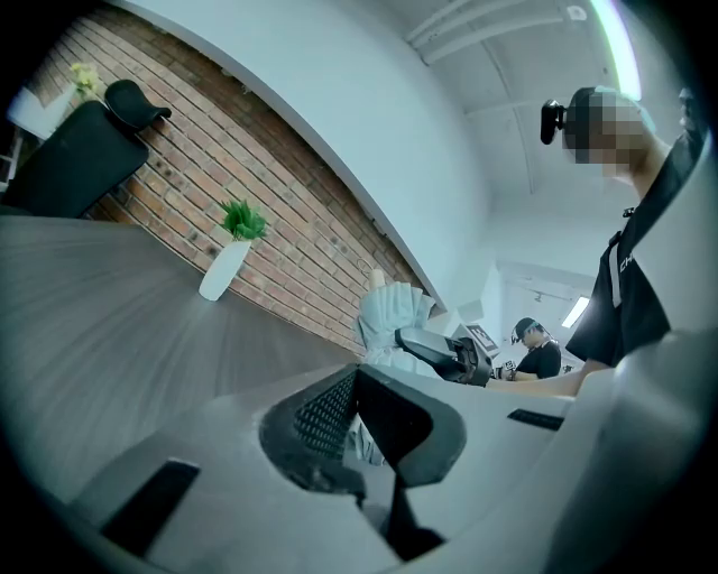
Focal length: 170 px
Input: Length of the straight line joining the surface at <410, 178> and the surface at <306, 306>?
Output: 0.881 meters
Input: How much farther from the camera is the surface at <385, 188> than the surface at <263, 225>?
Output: 0.289 meters
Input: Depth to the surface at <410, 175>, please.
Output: 0.825 meters
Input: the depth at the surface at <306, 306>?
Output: 0.809 meters
